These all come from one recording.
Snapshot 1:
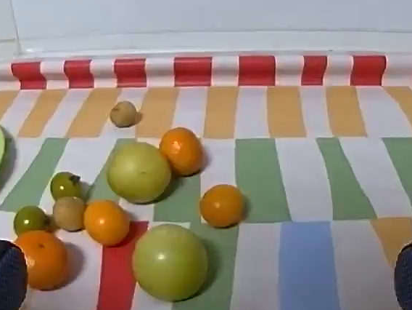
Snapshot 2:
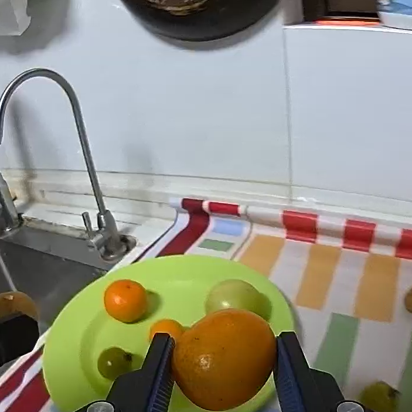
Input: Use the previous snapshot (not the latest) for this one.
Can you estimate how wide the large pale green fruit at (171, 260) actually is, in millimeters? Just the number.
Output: 49
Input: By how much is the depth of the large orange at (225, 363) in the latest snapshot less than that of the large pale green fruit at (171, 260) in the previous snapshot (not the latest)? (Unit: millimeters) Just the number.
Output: 157
